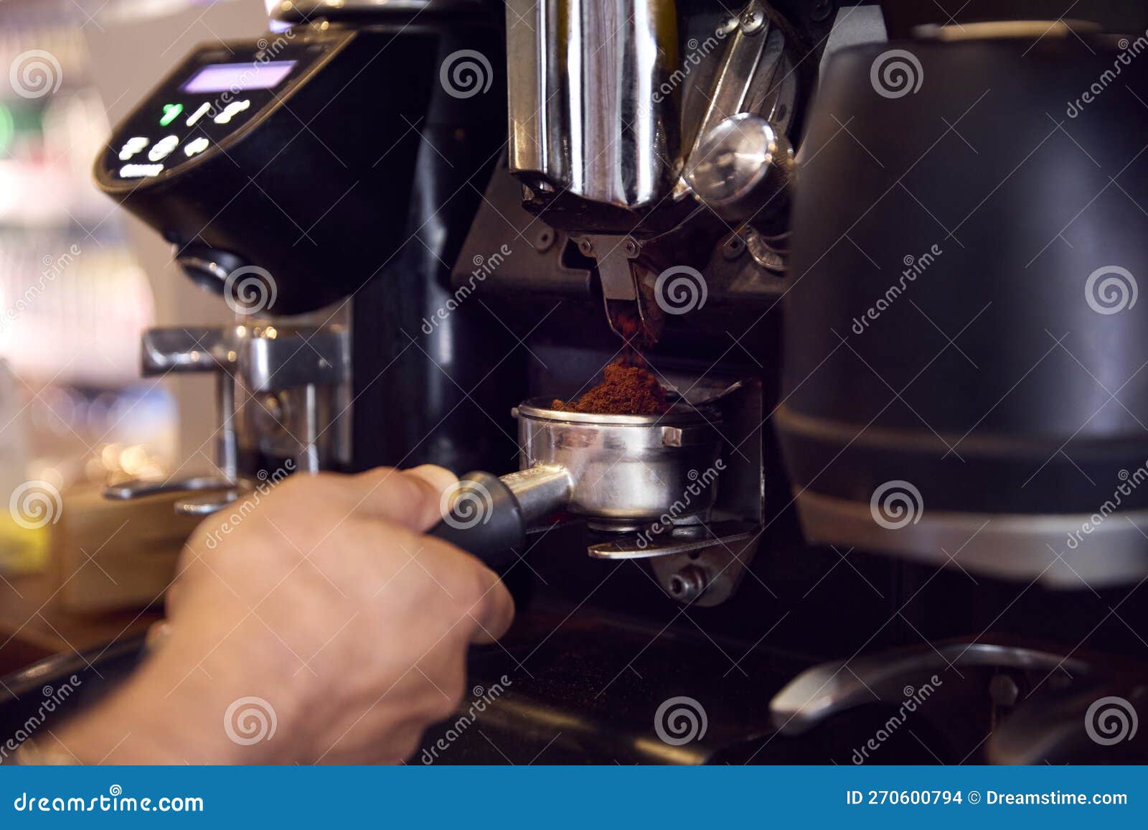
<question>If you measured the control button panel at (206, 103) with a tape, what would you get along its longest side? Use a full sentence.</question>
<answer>Measured along its longest side, the control button panel at (206, 103) is about 10.0 cm.</answer>
